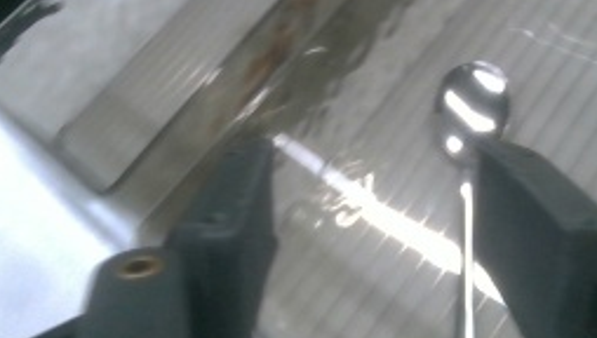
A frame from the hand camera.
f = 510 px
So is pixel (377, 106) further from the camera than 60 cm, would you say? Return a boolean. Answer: False
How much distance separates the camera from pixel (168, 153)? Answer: Roughly 21.3 cm from the viewpoint.
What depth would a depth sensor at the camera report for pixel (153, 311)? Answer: It's roughly 6.2 cm from the lens.
